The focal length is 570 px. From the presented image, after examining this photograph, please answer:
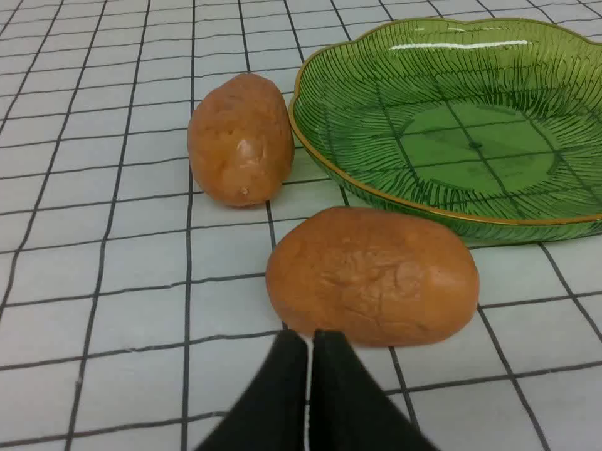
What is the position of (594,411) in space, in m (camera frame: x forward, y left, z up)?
(0.232, -0.120, -0.076)

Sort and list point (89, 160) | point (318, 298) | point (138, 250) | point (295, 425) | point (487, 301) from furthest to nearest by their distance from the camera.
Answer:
point (89, 160)
point (138, 250)
point (487, 301)
point (318, 298)
point (295, 425)

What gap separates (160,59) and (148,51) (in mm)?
21

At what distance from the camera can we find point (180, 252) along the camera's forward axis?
0.318 meters

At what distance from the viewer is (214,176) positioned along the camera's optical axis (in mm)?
315

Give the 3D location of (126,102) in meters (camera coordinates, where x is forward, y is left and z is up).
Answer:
(0.449, 0.138, 0.097)

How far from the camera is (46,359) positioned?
268mm

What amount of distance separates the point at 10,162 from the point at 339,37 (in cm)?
29.9

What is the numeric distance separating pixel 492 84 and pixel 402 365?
26.3cm

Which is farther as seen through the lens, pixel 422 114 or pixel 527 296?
pixel 422 114

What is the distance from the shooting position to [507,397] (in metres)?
0.237

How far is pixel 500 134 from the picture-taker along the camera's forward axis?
1.261ft

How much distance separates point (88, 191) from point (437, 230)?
229mm

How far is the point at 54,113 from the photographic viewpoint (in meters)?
0.439

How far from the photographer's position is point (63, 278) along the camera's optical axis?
1.007 feet

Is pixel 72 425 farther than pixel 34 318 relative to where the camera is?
No

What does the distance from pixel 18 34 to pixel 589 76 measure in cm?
51.1

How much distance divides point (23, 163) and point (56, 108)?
74mm

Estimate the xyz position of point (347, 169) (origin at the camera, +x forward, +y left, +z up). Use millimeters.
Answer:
(360, -30, 36)

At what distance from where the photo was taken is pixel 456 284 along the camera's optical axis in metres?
0.230

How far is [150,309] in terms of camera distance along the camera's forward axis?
28.8 cm

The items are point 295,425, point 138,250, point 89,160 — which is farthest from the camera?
point 89,160

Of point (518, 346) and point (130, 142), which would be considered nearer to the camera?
point (518, 346)
